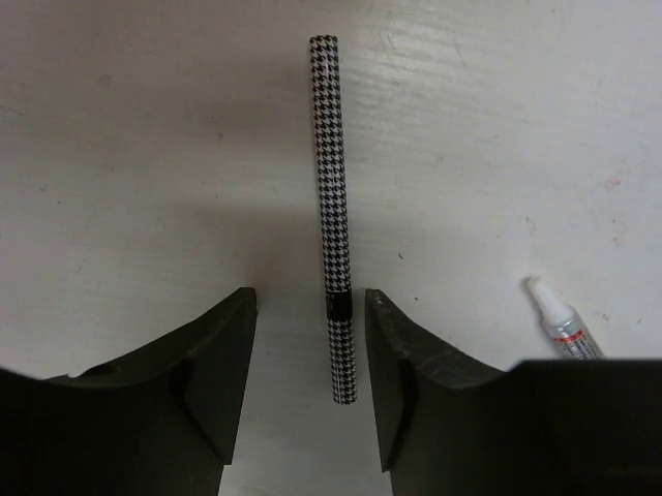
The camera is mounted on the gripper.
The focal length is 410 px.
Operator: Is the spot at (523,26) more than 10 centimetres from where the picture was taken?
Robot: yes
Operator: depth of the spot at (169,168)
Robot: ~14.0 centimetres
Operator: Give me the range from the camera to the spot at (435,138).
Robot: ~14.0 centimetres
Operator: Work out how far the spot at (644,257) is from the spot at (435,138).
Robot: ~9.4 centimetres
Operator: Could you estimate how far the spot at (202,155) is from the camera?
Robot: ~13.9 centimetres
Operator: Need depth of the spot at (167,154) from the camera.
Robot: ~13.9 centimetres
